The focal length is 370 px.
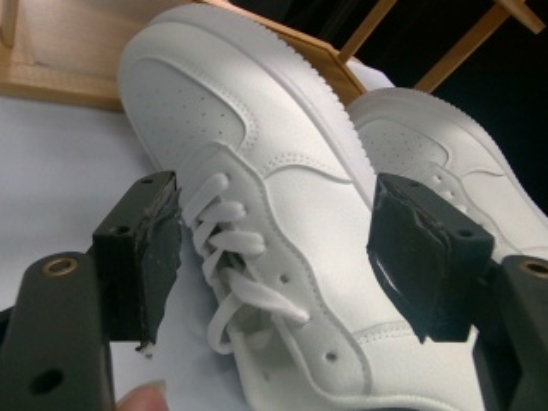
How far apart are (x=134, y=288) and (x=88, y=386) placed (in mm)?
28

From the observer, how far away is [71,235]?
179 millimetres

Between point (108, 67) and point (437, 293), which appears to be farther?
point (108, 67)

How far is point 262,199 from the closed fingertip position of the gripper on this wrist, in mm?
42

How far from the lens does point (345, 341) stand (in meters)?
0.14

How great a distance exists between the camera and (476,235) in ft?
0.26

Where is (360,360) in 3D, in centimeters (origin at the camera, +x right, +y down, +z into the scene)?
(3.1, 5.7, 13.7)

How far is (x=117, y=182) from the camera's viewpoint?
0.701ft

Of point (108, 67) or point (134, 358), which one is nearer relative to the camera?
point (134, 358)

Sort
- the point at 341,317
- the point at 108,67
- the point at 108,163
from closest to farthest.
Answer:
1. the point at 341,317
2. the point at 108,163
3. the point at 108,67

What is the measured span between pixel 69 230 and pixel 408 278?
161 millimetres

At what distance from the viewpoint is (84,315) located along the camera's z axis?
0.196ft

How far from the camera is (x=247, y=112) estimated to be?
0.520 feet

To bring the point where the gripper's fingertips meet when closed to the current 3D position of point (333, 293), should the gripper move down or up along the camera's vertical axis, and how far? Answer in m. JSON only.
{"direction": "down", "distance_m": 0.032}

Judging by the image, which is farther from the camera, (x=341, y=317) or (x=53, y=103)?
(x=53, y=103)

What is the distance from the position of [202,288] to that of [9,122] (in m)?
0.14

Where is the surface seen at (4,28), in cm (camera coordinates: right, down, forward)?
(-16.3, -10.7, 21.5)

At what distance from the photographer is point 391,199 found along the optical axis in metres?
0.10

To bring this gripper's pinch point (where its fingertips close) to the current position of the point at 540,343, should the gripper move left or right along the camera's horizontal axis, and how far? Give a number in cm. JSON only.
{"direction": "right", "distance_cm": 3.6}

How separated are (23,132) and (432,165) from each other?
29.0 cm

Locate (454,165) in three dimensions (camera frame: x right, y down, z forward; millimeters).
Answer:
(144, -32, 306)

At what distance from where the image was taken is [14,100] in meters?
0.21

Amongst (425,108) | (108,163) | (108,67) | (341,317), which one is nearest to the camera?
(341,317)

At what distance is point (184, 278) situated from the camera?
0.20 meters

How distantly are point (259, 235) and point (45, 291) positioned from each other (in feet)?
0.31

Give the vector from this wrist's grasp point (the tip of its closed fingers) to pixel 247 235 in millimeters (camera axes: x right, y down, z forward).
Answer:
(-15, 10, 39)
